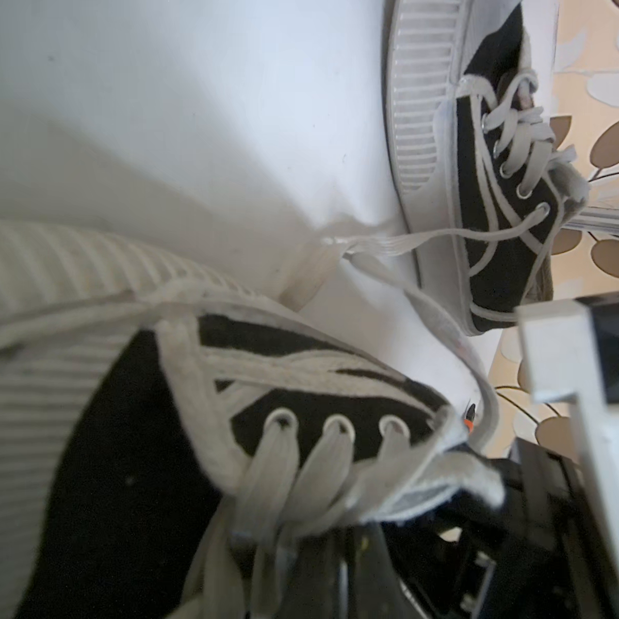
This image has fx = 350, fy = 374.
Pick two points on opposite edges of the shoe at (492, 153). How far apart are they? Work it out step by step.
True size: about 8.9 cm
Edge pixels: (394, 177), (553, 139)
Apparent size = sqrt((553 - 394)^2 + (177 - 139)^2) = 163 px
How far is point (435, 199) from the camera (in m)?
0.182
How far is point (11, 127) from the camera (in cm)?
6.4
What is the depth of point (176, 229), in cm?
9.5
